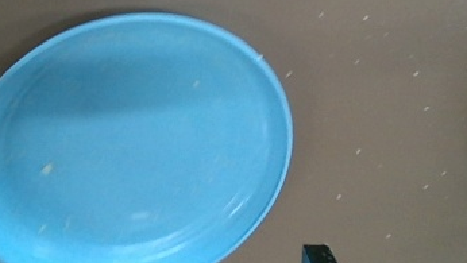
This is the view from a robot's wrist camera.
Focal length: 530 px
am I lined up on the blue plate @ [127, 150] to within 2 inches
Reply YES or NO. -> YES
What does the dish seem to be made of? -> Probably plastic
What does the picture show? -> A round blue dish sits on a brownish-grey surface dotted with small pale flecks, with a small dark object at the bottom edge.
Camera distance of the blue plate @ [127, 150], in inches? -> 12.9 inches
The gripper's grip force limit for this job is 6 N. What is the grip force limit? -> The grip force limit is 6 N.
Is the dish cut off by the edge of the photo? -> Yes, its left side runs out of the photo.
